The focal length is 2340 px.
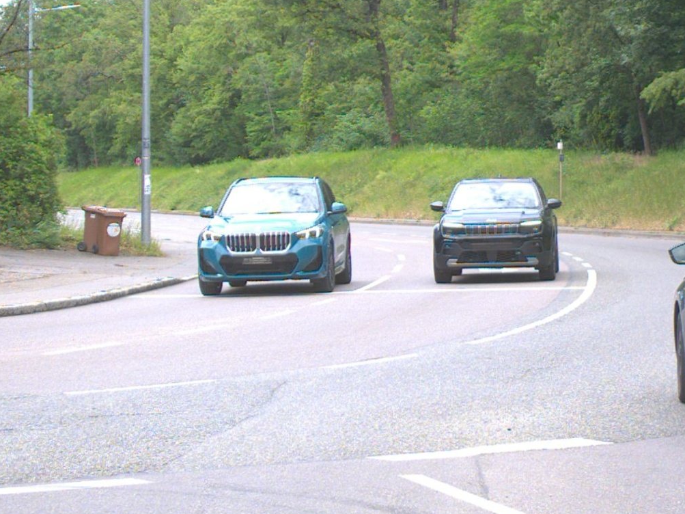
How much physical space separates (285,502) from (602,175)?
6007 centimetres

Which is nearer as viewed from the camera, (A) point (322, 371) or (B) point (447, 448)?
(B) point (447, 448)

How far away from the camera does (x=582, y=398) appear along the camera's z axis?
16.0 meters

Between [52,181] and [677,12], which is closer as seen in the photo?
[52,181]

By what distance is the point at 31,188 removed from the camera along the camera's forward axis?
155 ft

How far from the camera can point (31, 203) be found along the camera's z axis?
1853 inches

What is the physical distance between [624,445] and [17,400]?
4.66m

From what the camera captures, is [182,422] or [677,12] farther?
[677,12]

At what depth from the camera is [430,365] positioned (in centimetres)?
1913

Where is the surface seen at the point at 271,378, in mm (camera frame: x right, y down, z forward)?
(-540, 915, 17848)

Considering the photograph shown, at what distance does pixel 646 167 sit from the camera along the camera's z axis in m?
69.5

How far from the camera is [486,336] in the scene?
22.8m

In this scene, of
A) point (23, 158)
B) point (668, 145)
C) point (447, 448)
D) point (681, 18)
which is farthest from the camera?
point (668, 145)

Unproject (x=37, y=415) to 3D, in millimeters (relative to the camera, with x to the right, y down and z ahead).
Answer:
(-1924, 992, 14814)

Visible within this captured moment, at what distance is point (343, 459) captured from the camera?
12.4 metres

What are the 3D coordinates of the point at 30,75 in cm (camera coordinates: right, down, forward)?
(-625, -360, 4685)

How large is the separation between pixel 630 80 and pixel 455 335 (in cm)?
5604

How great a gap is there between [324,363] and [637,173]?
50787 mm

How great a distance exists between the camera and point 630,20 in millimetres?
73101

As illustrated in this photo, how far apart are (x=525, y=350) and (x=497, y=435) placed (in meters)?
7.09

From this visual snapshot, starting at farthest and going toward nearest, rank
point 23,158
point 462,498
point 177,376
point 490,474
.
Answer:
point 23,158 → point 177,376 → point 490,474 → point 462,498

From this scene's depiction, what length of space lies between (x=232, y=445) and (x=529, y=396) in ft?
12.2

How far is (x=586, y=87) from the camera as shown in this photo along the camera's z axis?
7504 cm
